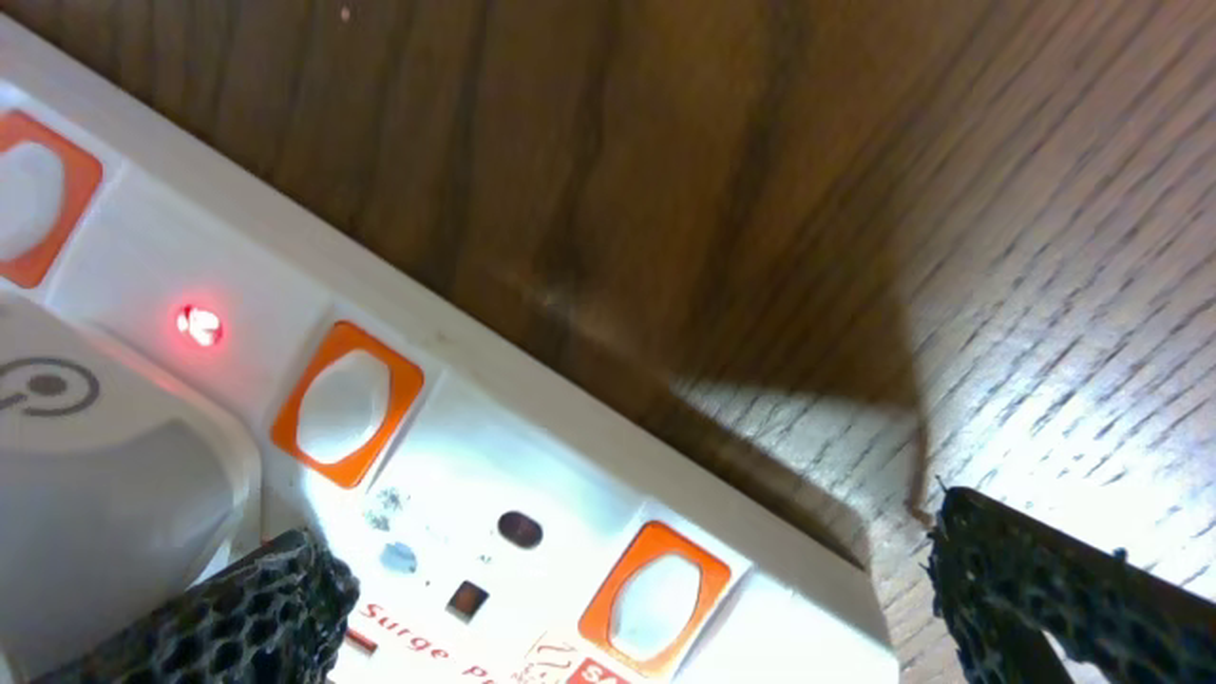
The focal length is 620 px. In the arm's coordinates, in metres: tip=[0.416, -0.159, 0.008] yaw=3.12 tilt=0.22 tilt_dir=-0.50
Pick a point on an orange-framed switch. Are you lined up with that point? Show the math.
Orange-framed switch: at (344, 411)
Where the gripper would land: (600, 565)
Error right in the image ≈ -0.037 m
Error up in the image ≈ 0.026 m
Image right, in the arm's axes = (cos(yaw), sin(yaw)) = (cos(3.12), sin(3.12)) = (-1.000, 0.022)
Image up, in the arm's axes = (-sin(yaw), cos(yaw)) = (-0.022, -1.000)
Move = error right · image right + error up · image up = -0.037 · (-1.000, 0.022) + 0.026 · (-0.022, -1.000) = (0.036, -0.027) m
Goal = tip + move = (0.416, -0.159) + (0.036, -0.027) = (0.452, -0.186) m
Distance to move = √(0.036² + (-0.027)²) = 0.045 m
Lined up (within 0.02 m)? 0.045 ≥ 0.02, so no
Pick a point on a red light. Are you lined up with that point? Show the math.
Red light: at (200, 325)
Where the gripper would land: (600, 565)
Error right in the image ≈ -0.056 m
Error up in the image ≈ 0.038 m
Image right, in the arm's axes = (cos(yaw), sin(yaw)) = (cos(3.12), sin(3.12)) = (-1.000, 0.022)
Image up, in the arm's axes = (-sin(yaw), cos(yaw)) = (-0.022, -1.000)
Move = error right · image right + error up · image up = -0.056 · (-1.000, 0.022) + 0.038 · (-0.022, -1.000) = (0.055, -0.039) m
Goal = tip + move = (0.416, -0.159) + (0.055, -0.039) = (0.471, -0.198) m
Distance to move = √(0.055² + (-0.039)²) = 0.067 m
Lined up (within 0.02 m)? 0.067 ≥ 0.02, so no
